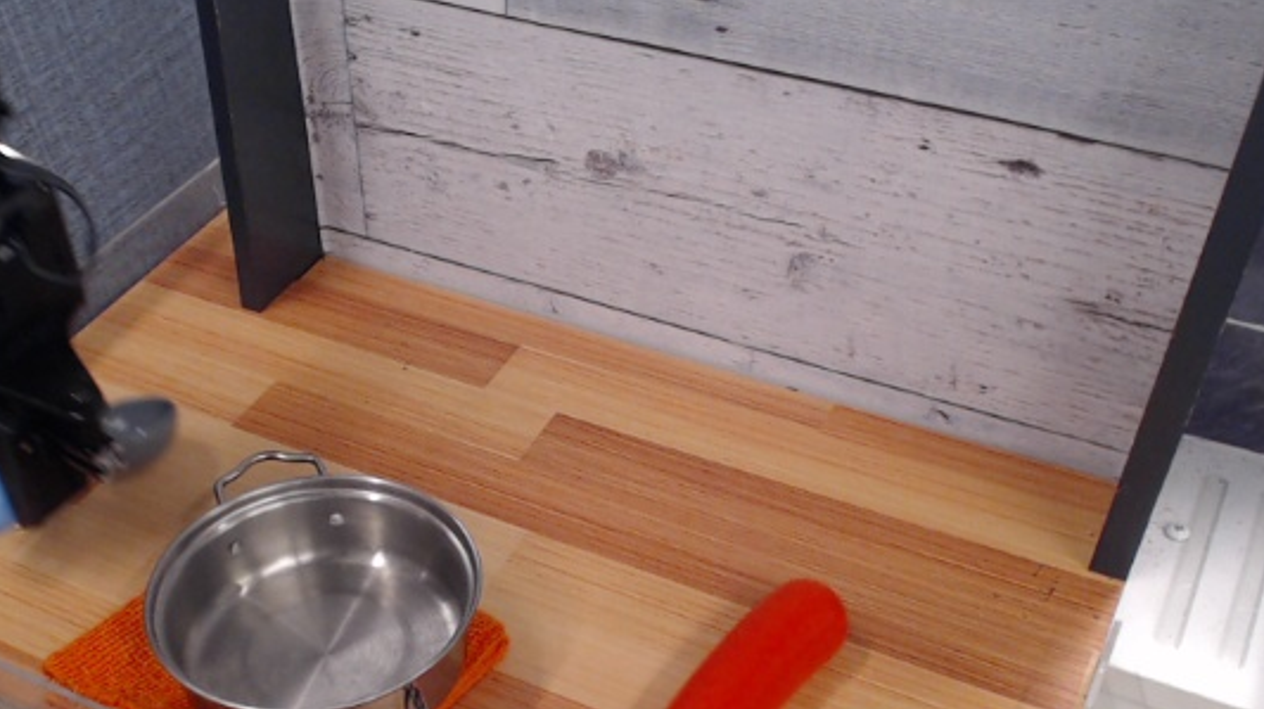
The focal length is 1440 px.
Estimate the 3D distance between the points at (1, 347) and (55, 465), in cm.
4.9
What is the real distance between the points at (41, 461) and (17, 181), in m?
0.084
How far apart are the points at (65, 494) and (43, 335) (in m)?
0.060
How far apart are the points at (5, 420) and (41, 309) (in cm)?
3.5
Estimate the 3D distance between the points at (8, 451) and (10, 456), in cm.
0.2
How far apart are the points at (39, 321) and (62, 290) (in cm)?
1.2
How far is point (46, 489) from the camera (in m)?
0.465
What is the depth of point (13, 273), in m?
0.419
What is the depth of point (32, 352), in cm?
43.1
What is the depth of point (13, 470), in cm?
44.4
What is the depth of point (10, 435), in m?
0.431
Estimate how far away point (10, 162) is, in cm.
42.0
